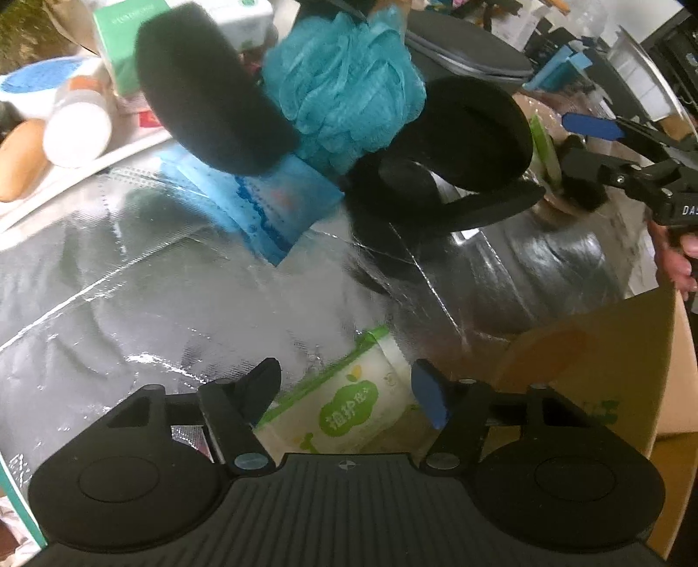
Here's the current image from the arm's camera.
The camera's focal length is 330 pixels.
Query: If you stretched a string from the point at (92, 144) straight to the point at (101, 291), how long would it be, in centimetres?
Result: 10.1 centimetres
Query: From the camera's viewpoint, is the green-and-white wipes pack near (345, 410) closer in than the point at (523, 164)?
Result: Yes
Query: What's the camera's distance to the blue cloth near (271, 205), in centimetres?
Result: 20.6 centimetres
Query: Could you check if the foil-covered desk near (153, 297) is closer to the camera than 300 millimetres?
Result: Yes
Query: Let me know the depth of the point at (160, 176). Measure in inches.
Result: 7.7 inches
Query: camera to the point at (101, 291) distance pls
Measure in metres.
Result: 0.162 metres
